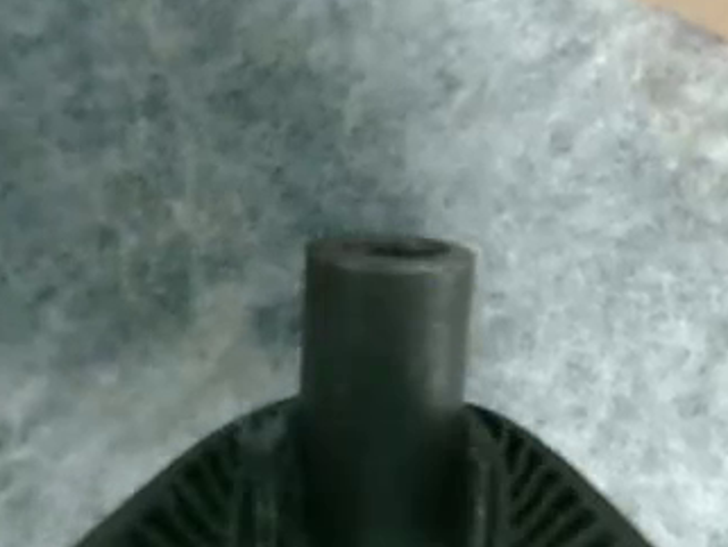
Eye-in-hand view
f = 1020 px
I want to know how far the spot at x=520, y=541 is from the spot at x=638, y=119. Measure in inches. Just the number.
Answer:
2.7
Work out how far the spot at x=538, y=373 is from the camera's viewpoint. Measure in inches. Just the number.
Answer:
5.6
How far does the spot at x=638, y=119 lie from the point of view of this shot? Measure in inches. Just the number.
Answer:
5.6
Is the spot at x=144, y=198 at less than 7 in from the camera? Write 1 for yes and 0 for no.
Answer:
1
